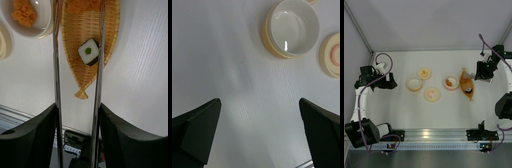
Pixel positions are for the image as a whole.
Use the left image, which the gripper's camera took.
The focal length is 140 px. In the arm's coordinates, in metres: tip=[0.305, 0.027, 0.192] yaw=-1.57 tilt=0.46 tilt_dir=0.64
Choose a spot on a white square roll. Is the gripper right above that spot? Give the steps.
White square roll: pixel (89, 51)
Where the gripper would land: (99, 61)
Error right in the picture ≈ -0.022 m
Error up in the picture ≈ 0.017 m
Picture right, in the arm's axes = (cos(yaw), sin(yaw)) = (cos(-1.57), sin(-1.57)) = (0.001, -1.000)
Picture up, in the arm's axes = (-sin(yaw), cos(yaw)) = (1.000, 0.001)
Move = error right * picture right + error up * picture up = -0.022 * (0.001, -1.000) + 0.017 * (1.000, 0.001) = (0.017, 0.022) m
Target = tip + move = (0.305, 0.027) + (0.017, 0.022) = (0.322, 0.049) m
Length of the move = sqrt(0.017^2 + 0.022^2) = 0.028 m
Lined up (within 0.02 m)? 0.028 >= 0.02, so no
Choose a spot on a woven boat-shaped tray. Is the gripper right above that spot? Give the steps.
Woven boat-shaped tray: pixel (90, 31)
Where the gripper would land: (99, 61)
Error right in the picture ≈ -0.027 m
Error up in the picture ≈ 0.050 m
Picture right, in the arm's axes = (cos(yaw), sin(yaw)) = (cos(-1.57), sin(-1.57)) = (0.001, -1.000)
Picture up, in the arm's axes = (-sin(yaw), cos(yaw)) = (1.000, 0.001)
Move = error right * picture right + error up * picture up = -0.027 * (0.001, -1.000) + 0.050 * (1.000, 0.001) = (0.050, 0.027) m
Target = tip + move = (0.305, 0.027) + (0.050, 0.027) = (0.355, 0.054) m
Length of the move = sqrt(0.050^2 + 0.027^2) = 0.057 m
Lined up (within 0.02 m)? 0.057 >= 0.02, so no
